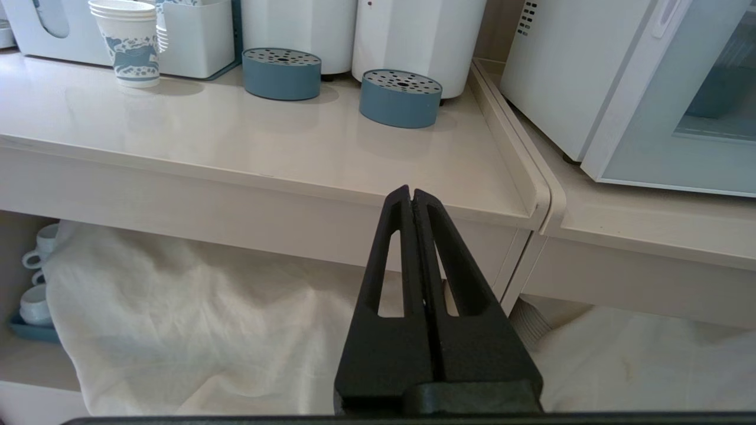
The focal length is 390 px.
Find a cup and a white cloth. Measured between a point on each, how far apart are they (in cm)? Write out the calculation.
Cup: pixel (35, 310), depth ≈ 70.3 cm
White cloth: pixel (203, 325), depth ≈ 66.3 cm
Offset in the image plane ≈ 32.7 cm
Depth offset = 70.3 - 66.3 = 4.0 cm
Total distance = sqrt(offset in the image plane^2 + depth offset^2) = sqrt(32.7^2 + 4.0^2) = 32.9 cm
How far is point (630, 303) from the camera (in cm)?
44.1
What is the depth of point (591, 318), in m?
0.599
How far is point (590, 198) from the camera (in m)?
0.443
